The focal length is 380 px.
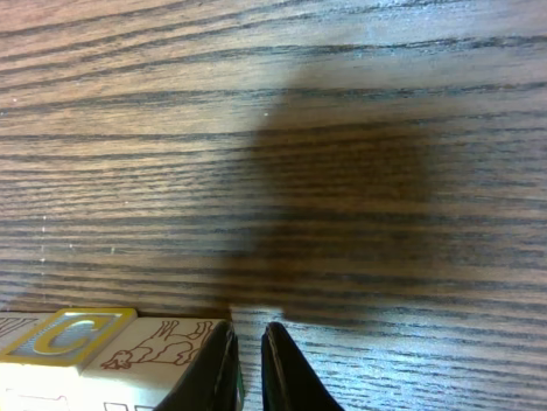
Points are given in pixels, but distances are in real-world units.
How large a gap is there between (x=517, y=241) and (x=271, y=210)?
0.057 metres

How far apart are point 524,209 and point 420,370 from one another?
4.8 cm

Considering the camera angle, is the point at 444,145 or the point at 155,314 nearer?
the point at 444,145

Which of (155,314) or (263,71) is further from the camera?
(155,314)

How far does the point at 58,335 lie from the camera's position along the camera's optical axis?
0.105 metres

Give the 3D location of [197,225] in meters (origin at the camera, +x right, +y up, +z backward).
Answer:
(-0.021, -0.006, -0.105)

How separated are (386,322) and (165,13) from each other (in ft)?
0.318

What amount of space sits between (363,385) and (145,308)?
0.222 feet

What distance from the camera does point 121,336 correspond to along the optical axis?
105 mm

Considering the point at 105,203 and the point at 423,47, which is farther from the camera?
the point at 105,203

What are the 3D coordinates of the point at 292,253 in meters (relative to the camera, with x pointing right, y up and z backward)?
(0.005, -0.013, -0.101)

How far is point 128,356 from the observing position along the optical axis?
95mm

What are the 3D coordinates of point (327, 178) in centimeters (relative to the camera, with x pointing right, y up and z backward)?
(1.3, 0.7, -9.4)

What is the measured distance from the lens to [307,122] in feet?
0.302

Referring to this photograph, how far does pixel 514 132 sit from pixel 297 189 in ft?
0.159

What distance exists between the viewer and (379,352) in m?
0.103

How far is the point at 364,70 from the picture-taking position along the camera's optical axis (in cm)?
8.7

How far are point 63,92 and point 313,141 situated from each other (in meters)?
0.072

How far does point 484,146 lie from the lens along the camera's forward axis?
0.086m

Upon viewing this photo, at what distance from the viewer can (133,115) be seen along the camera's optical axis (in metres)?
0.101

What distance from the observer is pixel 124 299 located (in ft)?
0.380
